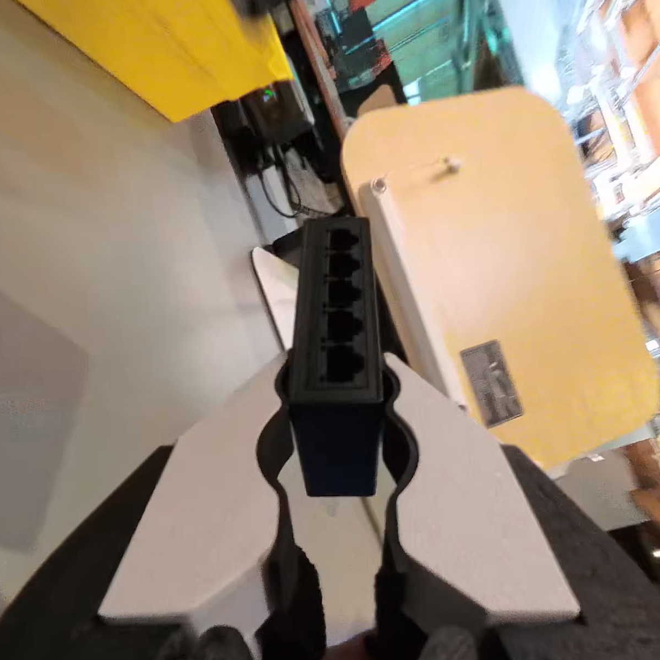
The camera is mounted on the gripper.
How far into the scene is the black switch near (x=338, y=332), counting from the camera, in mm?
133 millimeters.
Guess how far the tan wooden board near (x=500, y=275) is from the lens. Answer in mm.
402 millimeters.
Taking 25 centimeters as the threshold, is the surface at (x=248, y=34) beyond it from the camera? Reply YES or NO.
YES.
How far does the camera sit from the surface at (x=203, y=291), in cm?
32.1 centimeters.
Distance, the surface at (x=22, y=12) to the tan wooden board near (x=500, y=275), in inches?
14.2 inches.
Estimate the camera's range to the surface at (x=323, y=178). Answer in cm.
325.5 centimeters.
